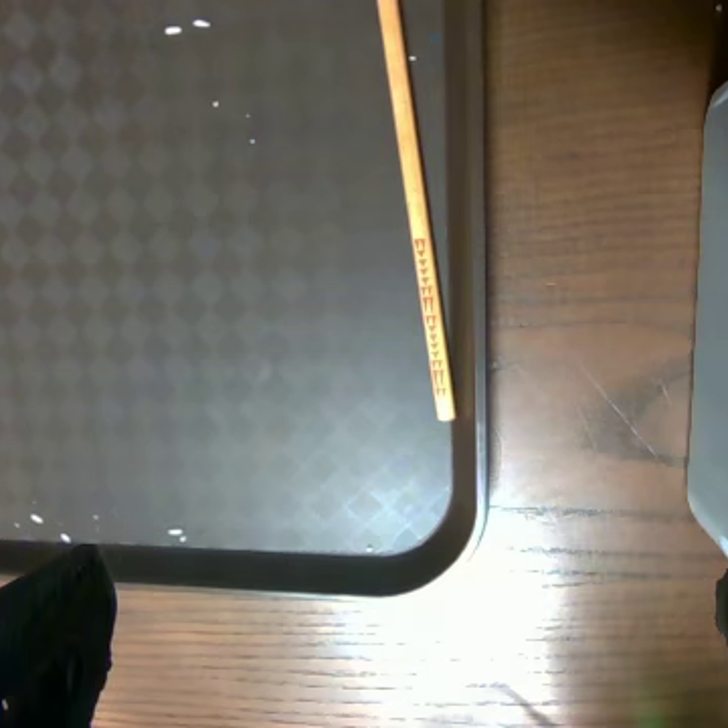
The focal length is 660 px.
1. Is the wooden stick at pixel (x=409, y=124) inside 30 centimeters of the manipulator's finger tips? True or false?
true
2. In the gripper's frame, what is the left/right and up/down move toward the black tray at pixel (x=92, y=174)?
13.1 centimeters left, 2.9 centimeters up
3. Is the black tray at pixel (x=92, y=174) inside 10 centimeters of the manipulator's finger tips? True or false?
false
